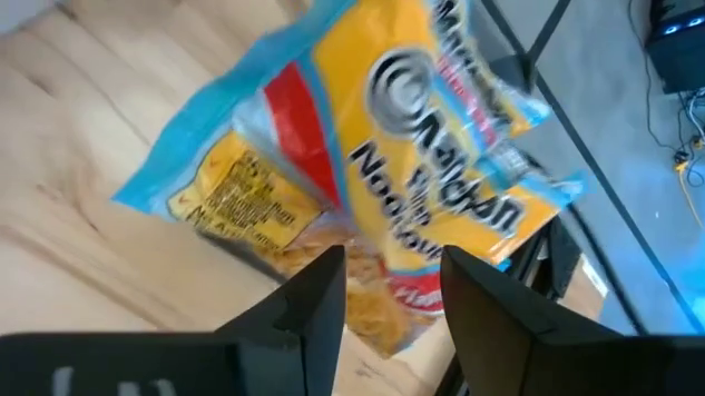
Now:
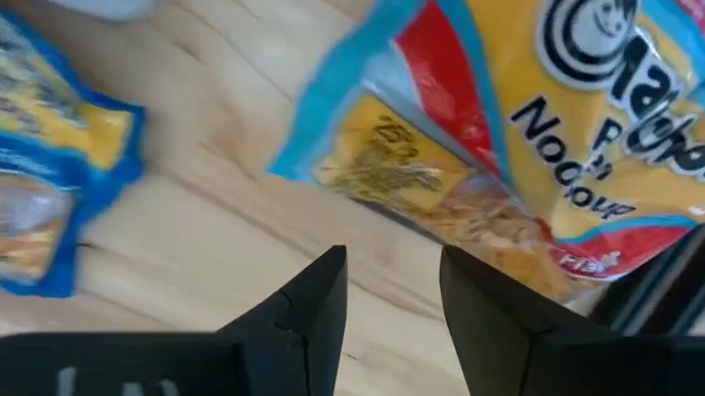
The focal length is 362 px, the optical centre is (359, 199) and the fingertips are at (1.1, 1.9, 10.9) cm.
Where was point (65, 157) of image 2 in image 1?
out of view
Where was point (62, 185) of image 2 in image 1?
out of view
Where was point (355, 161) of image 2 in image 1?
[213, 193]
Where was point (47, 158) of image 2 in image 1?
out of view
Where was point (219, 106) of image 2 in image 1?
[68, 146]
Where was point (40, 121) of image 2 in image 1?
out of view
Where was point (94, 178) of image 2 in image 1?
out of view
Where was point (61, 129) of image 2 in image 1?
out of view
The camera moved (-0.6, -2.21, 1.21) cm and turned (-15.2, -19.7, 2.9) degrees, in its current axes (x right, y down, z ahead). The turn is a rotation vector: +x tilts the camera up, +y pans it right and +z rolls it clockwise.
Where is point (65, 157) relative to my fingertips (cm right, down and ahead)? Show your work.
In image 1: out of view, so can't triangulate
Depth ≈ 16.0 cm
Right of the camera ≈ -13.2 cm
Down from the camera ≈ -1.9 cm
From the fingertips = (right, down, depth) - fingertips = (-13.2, -1.9, 16.0) - (1.1, 1.9, 10.9) = (-14.3, -3.8, 5.1) cm
Would closing now pinch that exact spot? no
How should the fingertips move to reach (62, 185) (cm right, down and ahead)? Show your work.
In image 1: out of view, so can't triangulate
Depth ≈ 16.4 cm
Right of the camera ≈ -13.7 cm
Down from the camera ≈ -0.7 cm
From the fingertips = (right, down, depth) - fingertips = (-13.7, -0.7, 16.4) - (1.1, 1.9, 10.9) = (-14.8, -2.6, 5.5) cm
Would closing now pinch that exact spot? no
